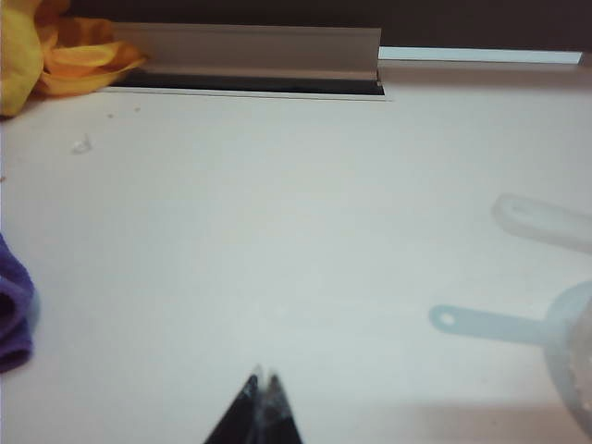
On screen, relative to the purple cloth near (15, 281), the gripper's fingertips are lower.
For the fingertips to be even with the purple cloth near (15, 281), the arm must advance 0.14 m.
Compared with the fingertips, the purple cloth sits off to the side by 0.16 m left.
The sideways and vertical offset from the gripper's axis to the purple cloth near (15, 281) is 0.16 m left and 0.07 m down.
